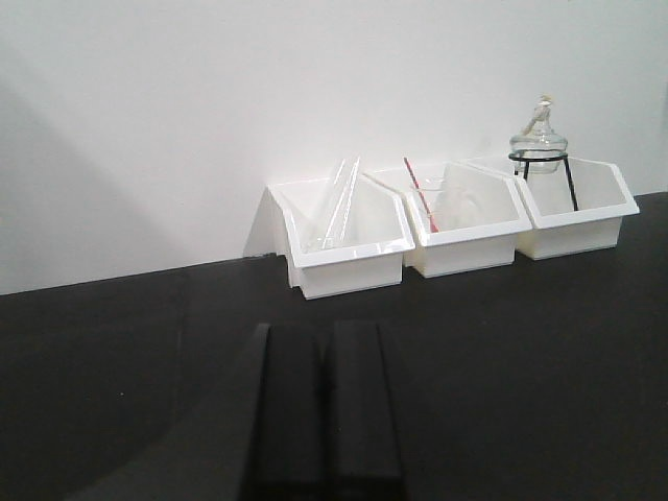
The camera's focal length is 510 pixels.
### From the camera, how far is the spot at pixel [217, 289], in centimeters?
That's 70.4 centimeters.

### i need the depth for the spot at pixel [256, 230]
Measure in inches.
Somewhere near 32.4 inches.

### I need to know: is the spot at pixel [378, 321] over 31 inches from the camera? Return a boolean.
False

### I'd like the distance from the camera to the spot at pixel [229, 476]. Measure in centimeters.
The spot at pixel [229, 476] sits about 6.6 centimeters away.

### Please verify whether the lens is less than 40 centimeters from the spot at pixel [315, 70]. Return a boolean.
False

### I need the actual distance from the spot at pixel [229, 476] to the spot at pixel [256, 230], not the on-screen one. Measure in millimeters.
I get 763 millimeters.

